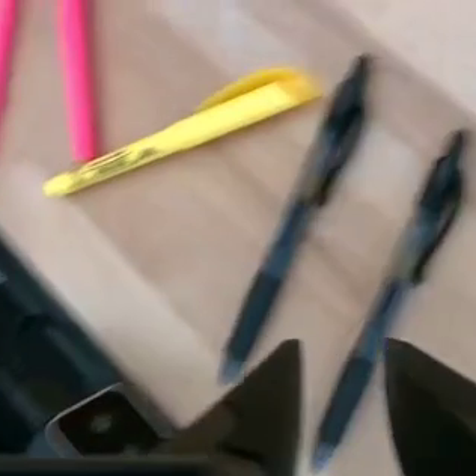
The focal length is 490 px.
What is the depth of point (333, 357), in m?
0.19
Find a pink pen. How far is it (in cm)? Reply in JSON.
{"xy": [79, 97], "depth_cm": 20.7}
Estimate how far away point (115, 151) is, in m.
0.21
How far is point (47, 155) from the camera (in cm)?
22.0
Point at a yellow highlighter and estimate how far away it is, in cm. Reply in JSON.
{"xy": [277, 89], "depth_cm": 17.4}
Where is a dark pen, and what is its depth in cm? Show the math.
Pixel: (333, 145)
Opposite edges: (227, 381), (369, 67)
Apparent size = sqrt((369 - 227)**2 + (381 - 67)**2) = 345 px
True size ~ 13.2 cm
Depth = focal length * true size / apparent size = 490 * 13.2 / 345 = 18.7 cm
